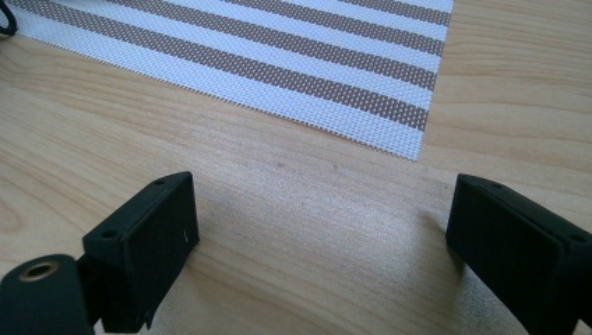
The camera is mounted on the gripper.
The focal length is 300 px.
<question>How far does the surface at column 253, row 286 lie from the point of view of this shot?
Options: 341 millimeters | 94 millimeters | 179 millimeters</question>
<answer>94 millimeters</answer>
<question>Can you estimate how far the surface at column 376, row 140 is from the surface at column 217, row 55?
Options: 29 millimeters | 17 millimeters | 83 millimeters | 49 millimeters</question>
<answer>83 millimeters</answer>
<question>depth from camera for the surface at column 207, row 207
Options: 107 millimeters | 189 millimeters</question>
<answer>107 millimeters</answer>
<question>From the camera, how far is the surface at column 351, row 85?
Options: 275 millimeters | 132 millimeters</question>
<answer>132 millimeters</answer>
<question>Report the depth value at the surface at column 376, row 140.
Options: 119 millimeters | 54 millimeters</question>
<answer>119 millimeters</answer>
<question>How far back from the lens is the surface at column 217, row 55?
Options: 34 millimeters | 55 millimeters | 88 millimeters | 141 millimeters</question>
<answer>141 millimeters</answer>
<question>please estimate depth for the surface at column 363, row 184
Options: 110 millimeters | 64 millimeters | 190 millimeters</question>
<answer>110 millimeters</answer>
